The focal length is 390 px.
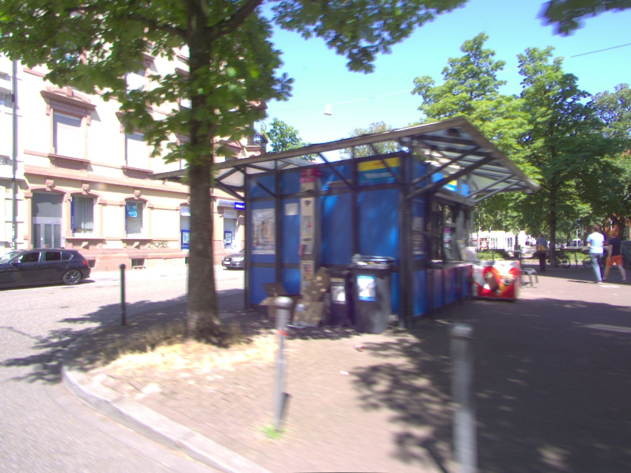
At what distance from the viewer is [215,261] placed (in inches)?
202

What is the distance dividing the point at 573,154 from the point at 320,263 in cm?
1681

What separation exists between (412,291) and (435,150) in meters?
2.46

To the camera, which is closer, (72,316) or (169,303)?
(72,316)

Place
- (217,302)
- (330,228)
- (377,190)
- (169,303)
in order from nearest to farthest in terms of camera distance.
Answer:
(217,302) → (377,190) → (330,228) → (169,303)

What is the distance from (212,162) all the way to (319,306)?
2.62 meters

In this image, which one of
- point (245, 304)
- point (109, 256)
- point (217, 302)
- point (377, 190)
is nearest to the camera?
point (217, 302)

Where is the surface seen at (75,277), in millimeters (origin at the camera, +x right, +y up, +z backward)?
(-9407, -1552, -15814)

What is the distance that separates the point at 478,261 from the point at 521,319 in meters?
2.01

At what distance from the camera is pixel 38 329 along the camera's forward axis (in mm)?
7178

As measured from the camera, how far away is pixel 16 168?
18.2 m

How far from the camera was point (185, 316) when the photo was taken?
296 inches

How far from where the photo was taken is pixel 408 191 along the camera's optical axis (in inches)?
238

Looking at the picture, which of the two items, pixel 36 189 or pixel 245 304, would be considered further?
pixel 36 189

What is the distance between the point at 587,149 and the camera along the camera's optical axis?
57.2ft

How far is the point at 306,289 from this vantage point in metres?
6.82

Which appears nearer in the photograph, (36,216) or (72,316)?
(72,316)

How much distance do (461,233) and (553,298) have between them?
11.0ft

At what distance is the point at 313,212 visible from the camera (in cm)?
674

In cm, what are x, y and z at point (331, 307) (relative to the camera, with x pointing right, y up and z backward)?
(28, -113, -635)

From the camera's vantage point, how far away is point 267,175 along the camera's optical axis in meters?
7.81

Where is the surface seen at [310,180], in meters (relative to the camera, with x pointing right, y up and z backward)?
(-0.07, 0.94, -6.75)

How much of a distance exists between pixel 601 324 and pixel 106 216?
868 inches
